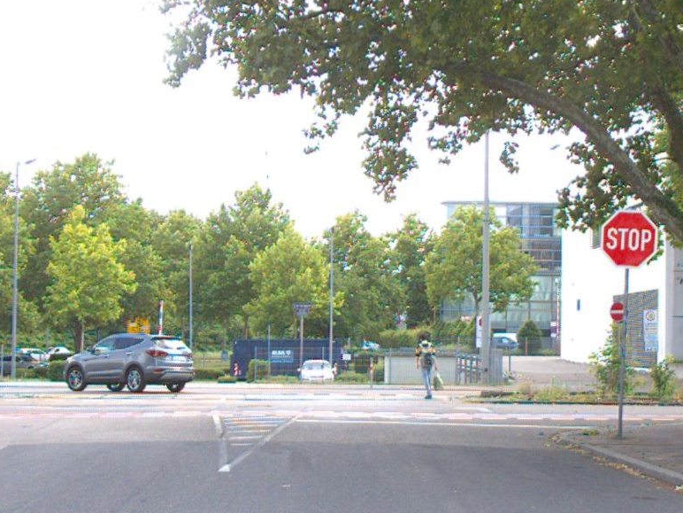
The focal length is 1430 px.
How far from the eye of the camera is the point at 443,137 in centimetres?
2859

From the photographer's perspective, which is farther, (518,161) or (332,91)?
(518,161)

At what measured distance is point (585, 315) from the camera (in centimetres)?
7774

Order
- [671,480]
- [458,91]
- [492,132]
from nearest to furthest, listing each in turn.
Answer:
[671,480]
[458,91]
[492,132]

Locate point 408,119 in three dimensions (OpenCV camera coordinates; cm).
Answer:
(134, -260, 2877)

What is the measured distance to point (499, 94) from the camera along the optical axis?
27.9 m

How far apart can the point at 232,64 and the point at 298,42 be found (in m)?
3.50

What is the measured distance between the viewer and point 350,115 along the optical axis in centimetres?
2625

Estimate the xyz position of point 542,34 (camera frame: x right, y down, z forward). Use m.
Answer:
(4.49, -4.71, 32.11)

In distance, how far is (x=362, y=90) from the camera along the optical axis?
2918 centimetres

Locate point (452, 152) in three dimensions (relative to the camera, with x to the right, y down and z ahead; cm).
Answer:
(232, -205, 3004)

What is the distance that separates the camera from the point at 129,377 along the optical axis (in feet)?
141

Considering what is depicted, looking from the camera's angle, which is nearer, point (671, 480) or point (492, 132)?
point (671, 480)

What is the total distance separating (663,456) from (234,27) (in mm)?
11471

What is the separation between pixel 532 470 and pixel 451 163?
13.3 meters

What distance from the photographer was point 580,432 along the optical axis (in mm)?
24544

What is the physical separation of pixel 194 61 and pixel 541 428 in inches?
372

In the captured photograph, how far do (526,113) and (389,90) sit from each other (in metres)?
2.86

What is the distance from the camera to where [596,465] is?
61.5 feet

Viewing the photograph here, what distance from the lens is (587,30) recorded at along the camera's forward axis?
3434 centimetres

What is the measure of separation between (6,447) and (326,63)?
9.59 metres

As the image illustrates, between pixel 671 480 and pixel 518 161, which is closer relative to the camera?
pixel 671 480

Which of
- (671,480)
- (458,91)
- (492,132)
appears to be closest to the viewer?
(671,480)
